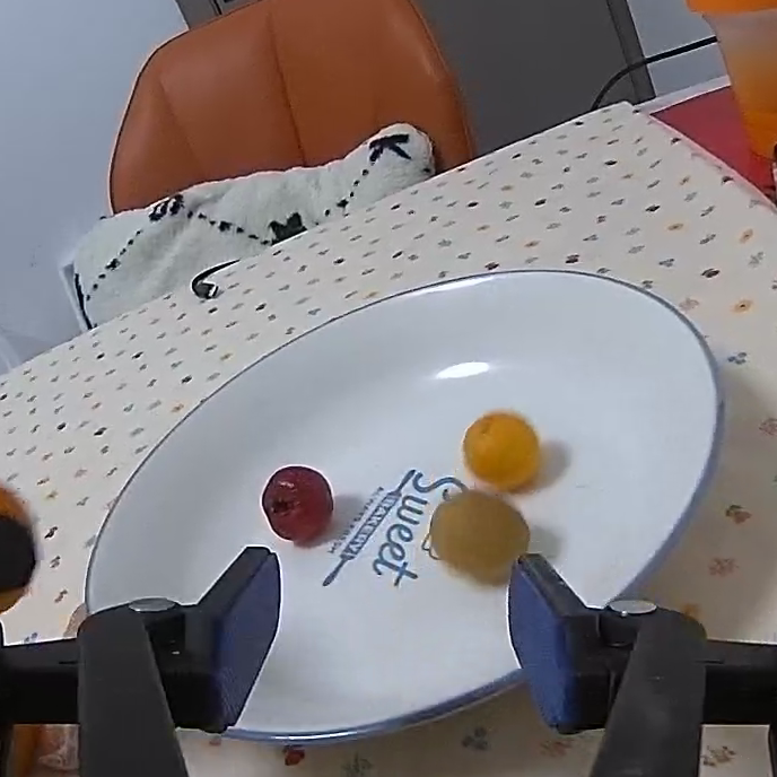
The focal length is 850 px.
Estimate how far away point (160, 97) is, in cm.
101.0
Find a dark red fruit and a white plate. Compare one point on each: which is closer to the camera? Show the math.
Dark red fruit: at (299, 505), depth ≈ 27.6 cm
White plate: at (375, 398), depth ≈ 32.9 cm
Comparison: 27.6 < 32.9
Closer to the camera: dark red fruit
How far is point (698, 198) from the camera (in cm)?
39.0
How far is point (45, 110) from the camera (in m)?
1.639
